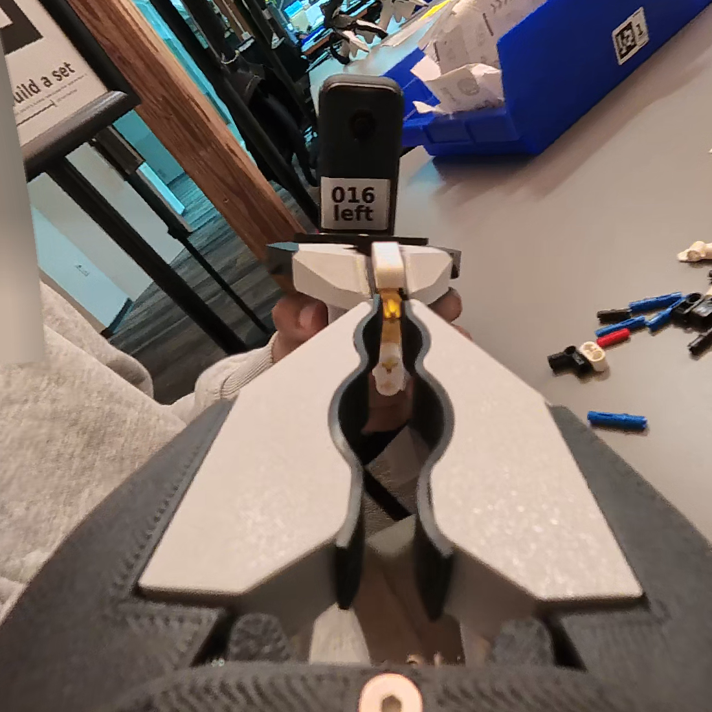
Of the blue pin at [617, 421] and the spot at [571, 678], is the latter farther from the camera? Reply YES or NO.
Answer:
NO
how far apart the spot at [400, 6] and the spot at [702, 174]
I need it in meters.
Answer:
1.544 meters
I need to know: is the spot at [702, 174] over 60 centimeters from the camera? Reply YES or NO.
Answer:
NO
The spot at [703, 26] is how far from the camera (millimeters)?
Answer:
439 millimeters
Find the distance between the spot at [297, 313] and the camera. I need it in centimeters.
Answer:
23.1 centimeters
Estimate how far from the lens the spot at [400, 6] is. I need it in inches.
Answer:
60.1 inches
